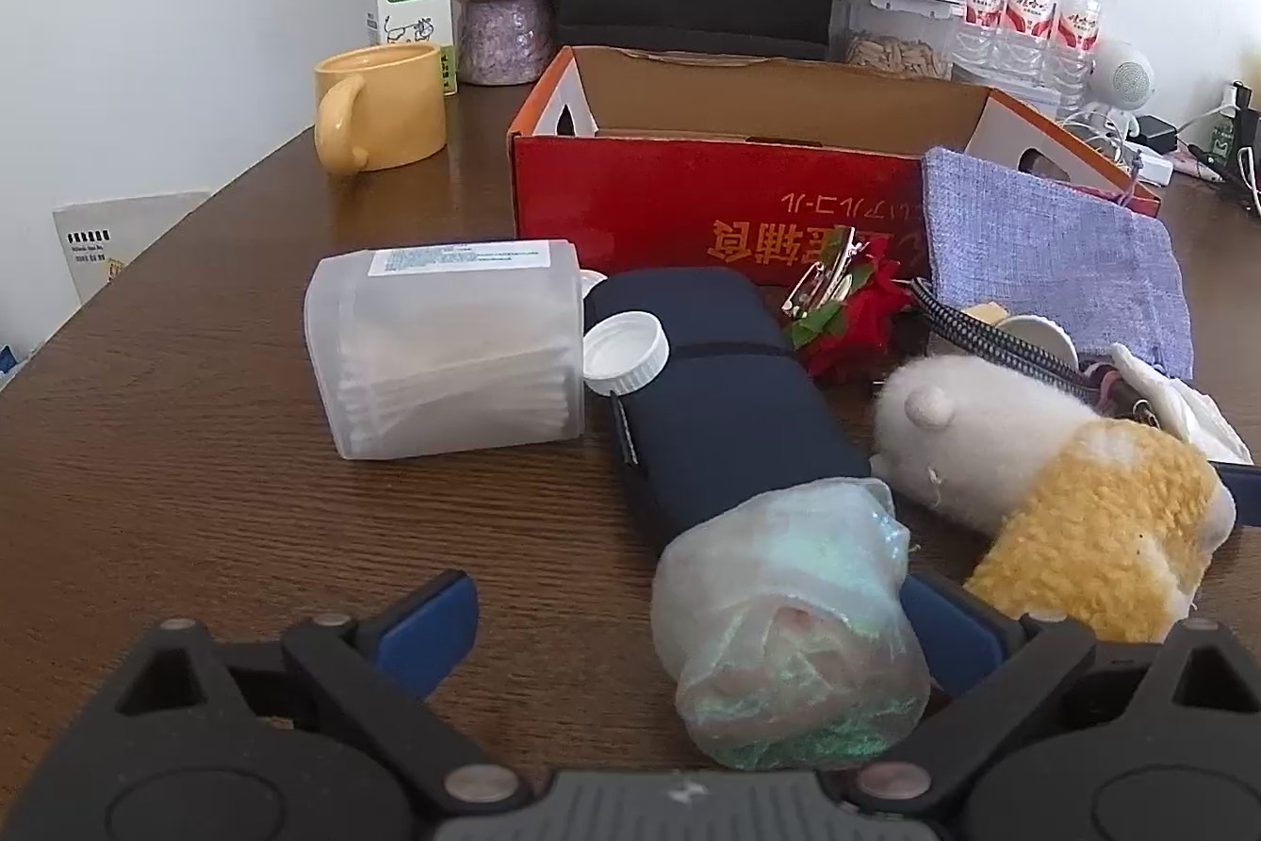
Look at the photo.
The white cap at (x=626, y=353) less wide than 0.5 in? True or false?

false

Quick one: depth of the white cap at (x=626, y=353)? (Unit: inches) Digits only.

8.7

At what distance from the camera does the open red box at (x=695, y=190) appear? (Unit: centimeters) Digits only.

29.5

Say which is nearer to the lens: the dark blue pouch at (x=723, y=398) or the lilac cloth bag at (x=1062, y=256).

dark blue pouch

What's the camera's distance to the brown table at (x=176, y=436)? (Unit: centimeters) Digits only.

22.5

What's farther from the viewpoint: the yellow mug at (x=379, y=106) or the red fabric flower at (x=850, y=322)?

yellow mug

